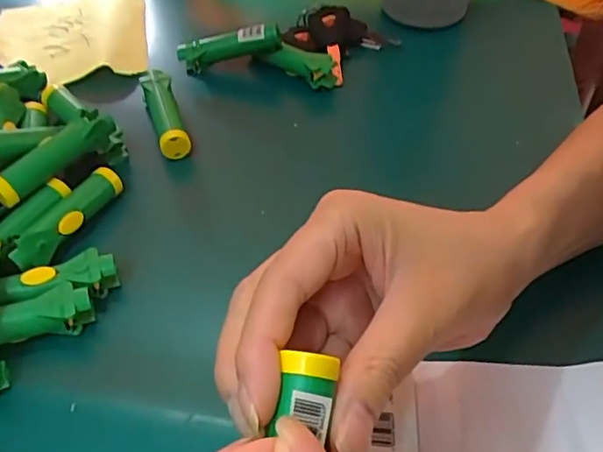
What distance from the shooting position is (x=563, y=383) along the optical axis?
285mm

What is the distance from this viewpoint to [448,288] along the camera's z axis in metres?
0.198

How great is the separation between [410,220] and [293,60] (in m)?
0.263

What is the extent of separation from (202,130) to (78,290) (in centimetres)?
16.6

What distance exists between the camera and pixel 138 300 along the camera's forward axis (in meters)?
0.329

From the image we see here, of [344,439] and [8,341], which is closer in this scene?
[344,439]

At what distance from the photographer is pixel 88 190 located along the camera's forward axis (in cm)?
35.0

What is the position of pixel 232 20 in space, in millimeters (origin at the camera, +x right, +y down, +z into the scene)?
(-78, -233, 663)

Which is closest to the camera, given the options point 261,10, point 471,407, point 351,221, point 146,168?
point 351,221

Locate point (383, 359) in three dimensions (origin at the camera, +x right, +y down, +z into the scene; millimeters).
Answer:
(26, 42, 183)

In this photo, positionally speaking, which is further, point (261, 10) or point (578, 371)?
point (261, 10)

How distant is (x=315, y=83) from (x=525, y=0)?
0.823 feet

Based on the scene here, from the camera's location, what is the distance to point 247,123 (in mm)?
453

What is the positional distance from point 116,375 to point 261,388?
0.161 m

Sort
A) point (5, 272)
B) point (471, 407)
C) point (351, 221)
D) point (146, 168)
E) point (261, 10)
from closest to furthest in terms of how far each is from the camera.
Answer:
1. point (351, 221)
2. point (471, 407)
3. point (5, 272)
4. point (146, 168)
5. point (261, 10)

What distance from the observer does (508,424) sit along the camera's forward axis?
0.274m

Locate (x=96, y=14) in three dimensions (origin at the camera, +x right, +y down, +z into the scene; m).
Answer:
(-0.176, -0.182, 0.504)

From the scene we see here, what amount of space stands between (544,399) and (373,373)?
0.142 metres

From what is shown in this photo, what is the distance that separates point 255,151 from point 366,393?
0.290 m

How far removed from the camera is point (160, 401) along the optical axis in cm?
29.8

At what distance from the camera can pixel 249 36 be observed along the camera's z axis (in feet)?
1.424

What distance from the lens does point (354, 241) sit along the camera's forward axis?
20.3cm

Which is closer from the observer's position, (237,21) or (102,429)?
(102,429)
